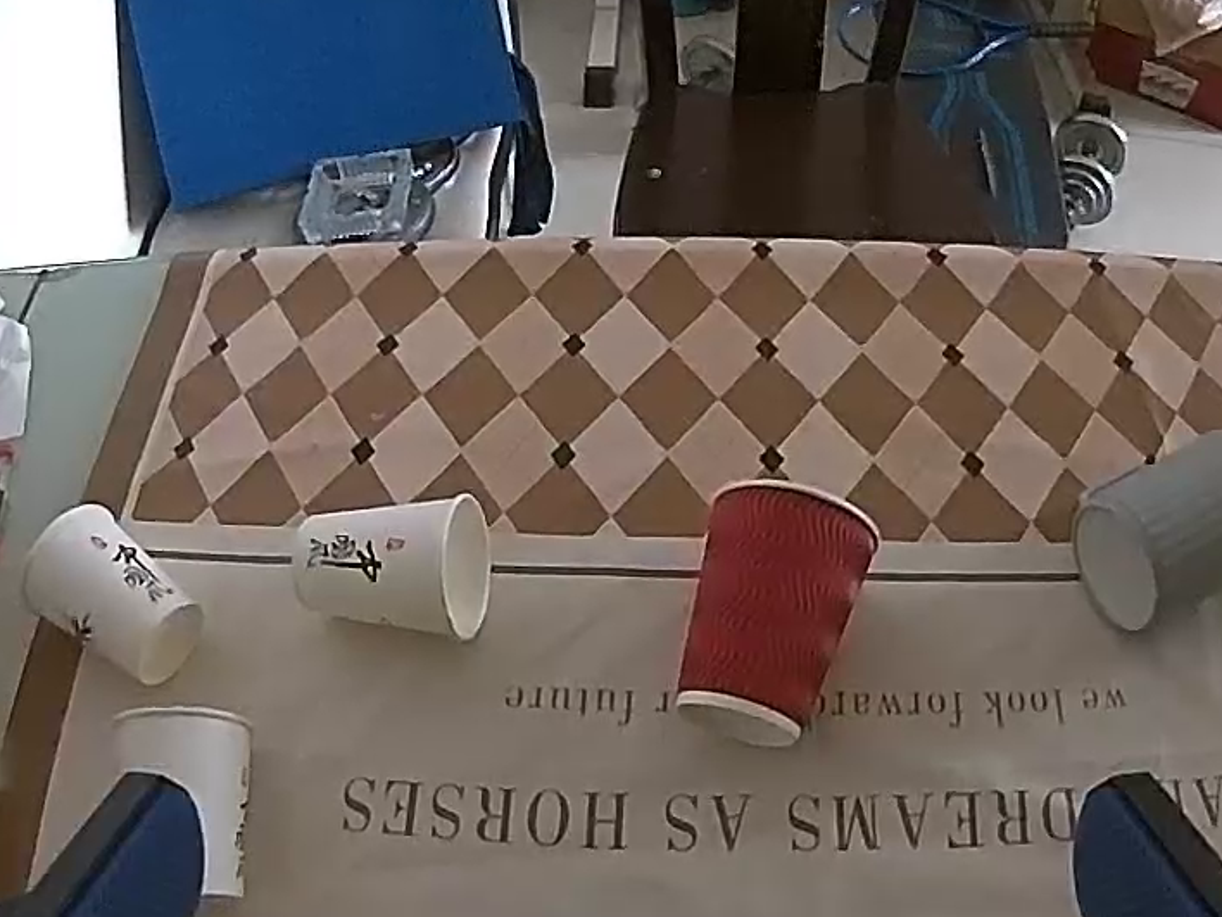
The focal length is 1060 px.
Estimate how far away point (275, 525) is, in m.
0.606
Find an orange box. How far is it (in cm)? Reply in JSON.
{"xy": [1214, 75], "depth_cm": 188.9}
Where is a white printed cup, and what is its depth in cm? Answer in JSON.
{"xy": [197, 752], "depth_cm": 46.4}
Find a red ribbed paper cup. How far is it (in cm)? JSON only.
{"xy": [782, 550], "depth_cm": 50.8}
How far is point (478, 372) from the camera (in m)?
0.665
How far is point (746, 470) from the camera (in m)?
0.618
